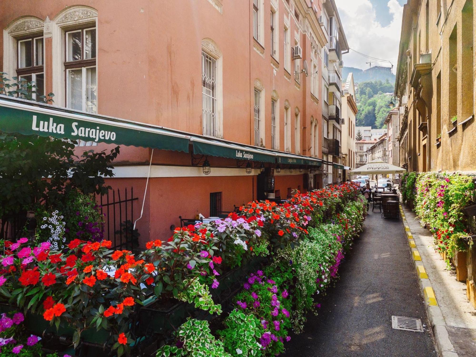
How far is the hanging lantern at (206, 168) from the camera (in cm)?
832.8
